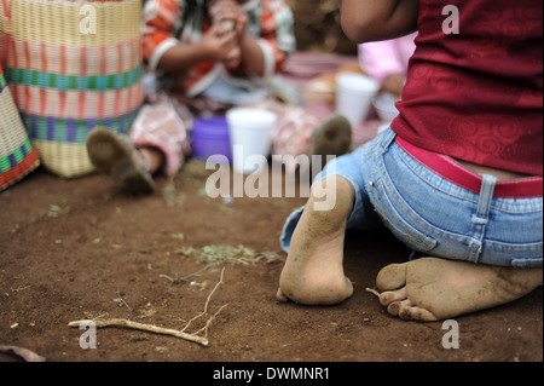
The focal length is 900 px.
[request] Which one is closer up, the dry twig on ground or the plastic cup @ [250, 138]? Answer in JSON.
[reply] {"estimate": "dry twig on ground"}
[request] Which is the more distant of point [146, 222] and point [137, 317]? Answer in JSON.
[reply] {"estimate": "point [146, 222]"}
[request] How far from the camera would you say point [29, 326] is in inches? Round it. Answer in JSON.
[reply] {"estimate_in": 42}
